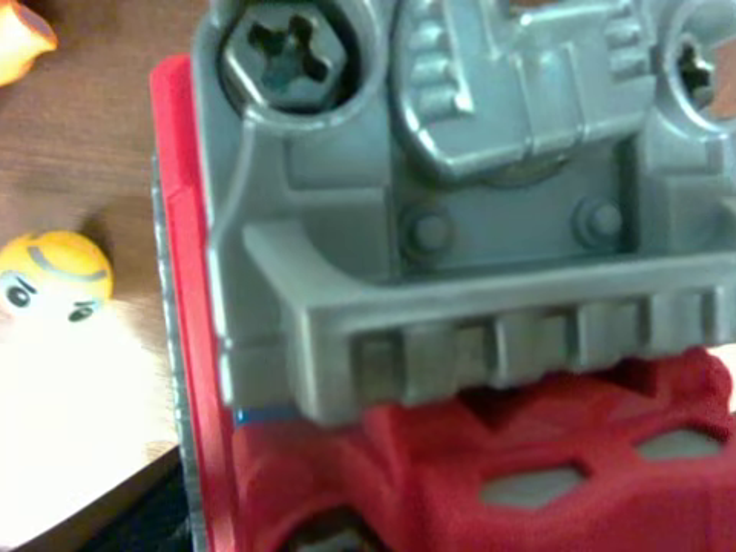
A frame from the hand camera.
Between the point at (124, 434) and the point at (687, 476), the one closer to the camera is the point at (687, 476).
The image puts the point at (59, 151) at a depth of 13 in.
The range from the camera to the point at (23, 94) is 13 in.
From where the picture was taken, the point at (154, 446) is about 14 in away.
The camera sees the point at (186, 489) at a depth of 3 in.
